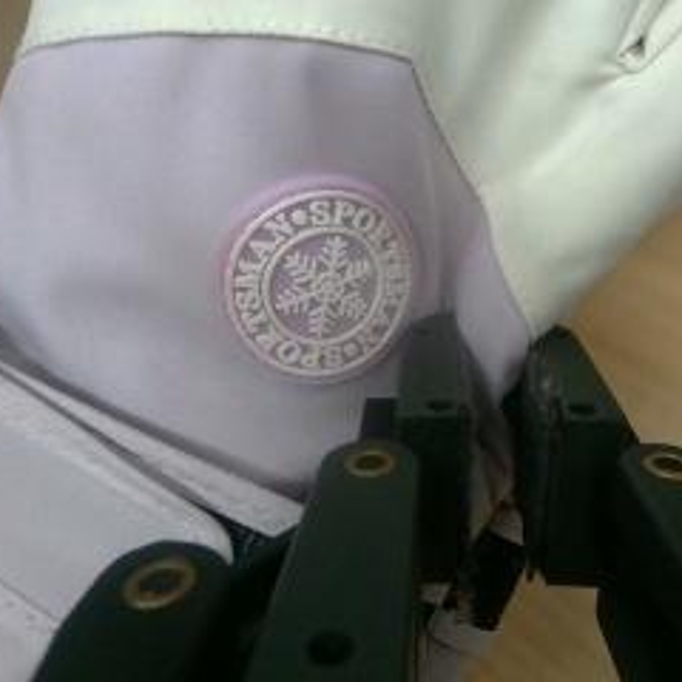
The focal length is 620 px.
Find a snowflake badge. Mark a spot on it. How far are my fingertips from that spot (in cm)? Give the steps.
Where the fingertips would meet: at (470, 388), depth ≈ 11.2 cm
Snowflake badge: at (319, 299), depth ≈ 8.6 cm
Forward = object depth - fingertip depth = 8.6 - 11.2 = -2.6 cm
Right of the fingertips ≈ -2.3 cm
Down from the fingertips ≈ -1.4 cm
Total distance = √(forward² + right² + down²) = √((-2.6)² + (-2.3)² + (-1.4)²) = 3.7 cm
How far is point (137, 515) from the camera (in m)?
0.078
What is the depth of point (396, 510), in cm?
6.3
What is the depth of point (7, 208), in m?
0.082
